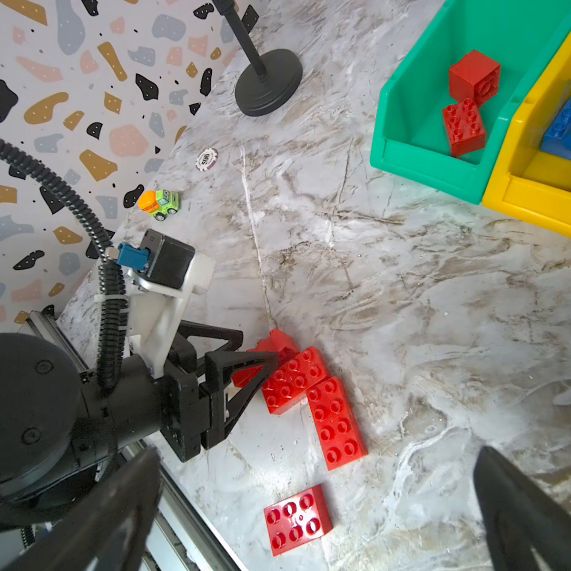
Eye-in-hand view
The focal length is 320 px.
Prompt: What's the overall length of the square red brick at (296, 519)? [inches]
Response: close to 2.0 inches

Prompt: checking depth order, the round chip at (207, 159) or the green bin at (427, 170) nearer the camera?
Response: The green bin, by the look of it.

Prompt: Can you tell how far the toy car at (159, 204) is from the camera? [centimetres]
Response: I'd say 47.0 centimetres.

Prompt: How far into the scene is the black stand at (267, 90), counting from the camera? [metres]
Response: About 0.477 metres from the camera.

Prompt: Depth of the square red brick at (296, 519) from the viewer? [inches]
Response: It's roughly 10.1 inches from the lens.

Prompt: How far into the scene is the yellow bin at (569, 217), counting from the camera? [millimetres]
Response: Close to 238 millimetres.

